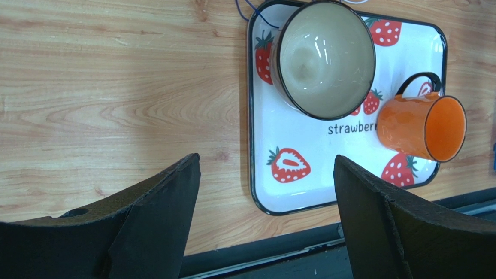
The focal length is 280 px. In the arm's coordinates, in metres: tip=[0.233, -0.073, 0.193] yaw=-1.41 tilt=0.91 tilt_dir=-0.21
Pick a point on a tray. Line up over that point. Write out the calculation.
Tray: at (325, 163)
Spot straight below the gripper: (200, 135)
Gap right in the picture ≈ 0.175 m
Gap up in the picture ≈ -0.045 m
Picture right, in the arm's axes = (cos(yaw), sin(yaw)) = (cos(-1.41), sin(-1.41)) = (0.160, -0.987)
Picture up, in the arm's axes = (-sin(yaw), cos(yaw)) = (0.987, 0.160)
Move = gap right × picture right + gap up × picture up = 0.175 × (0.160, -0.987) + (-0.045) × (0.987, 0.160) = (-0.016, -0.180) m
Goal = tip + move = (0.233, -0.073) + (-0.016, -0.180) = (0.217, -0.253) m
Length of the move = √((-0.016)² + (-0.180)²) = 0.181 m
Lined up before moving (within 0.02 m)? 0.181 ≥ 0.02, so no
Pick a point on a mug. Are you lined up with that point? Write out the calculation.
Mug: at (409, 124)
Spot straight below the gripper: (200, 135)
Gap right in the picture ≈ 0.267 m
Gap up in the picture ≈ 0.012 m
Picture right, in the arm's axes = (cos(yaw), sin(yaw)) = (cos(-1.41), sin(-1.41)) = (0.160, -0.987)
Picture up, in the arm's axes = (-sin(yaw), cos(yaw)) = (0.987, 0.160)
Move = gap right × picture right + gap up × picture up = 0.267 × (0.160, -0.987) + 0.012 × (0.987, 0.160) = (0.055, -0.262) m
Goal = tip + move = (0.233, -0.073) + (0.055, -0.262) = (0.288, -0.335) m
Length of the move = √(0.055² + (-0.262)²) = 0.268 m
Lined up (within 0.02 m)? 0.268 ≥ 0.02, so no
